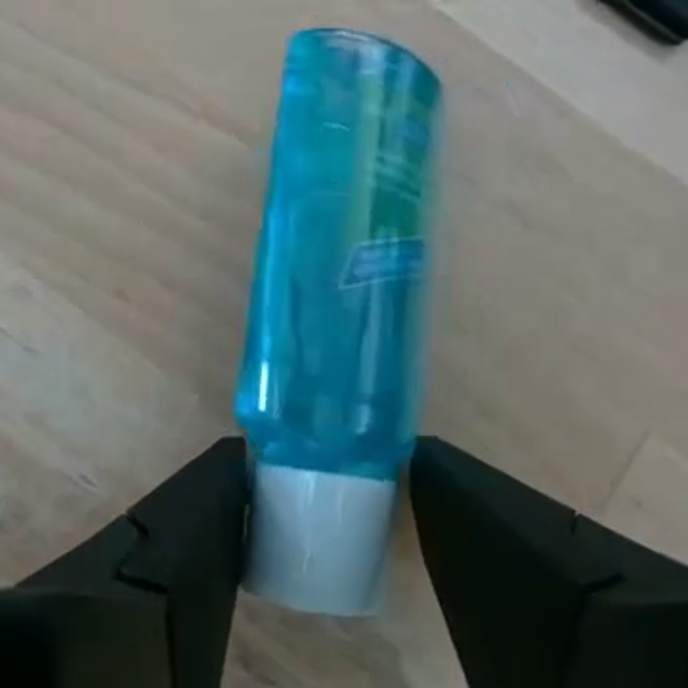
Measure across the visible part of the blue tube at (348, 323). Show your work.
True span: about 2.6 cm
Edge pixels: (250, 315), (421, 329)
Span in pixels = sqrt((421 - 250)^2 + (329 - 315)^2) = 172 px
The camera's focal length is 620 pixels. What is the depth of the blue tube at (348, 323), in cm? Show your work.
Distance from the camera = focal length * true span / span in pixels = 620 * 2.6 / 172 = 9.4 cm
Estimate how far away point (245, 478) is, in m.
0.098
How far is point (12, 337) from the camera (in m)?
0.110
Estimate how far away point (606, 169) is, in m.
0.122
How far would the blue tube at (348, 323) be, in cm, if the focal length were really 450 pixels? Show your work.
Distance from the camera = focal length * true span / span in pixels = 450 * 2.6 / 172 = 6.8 cm
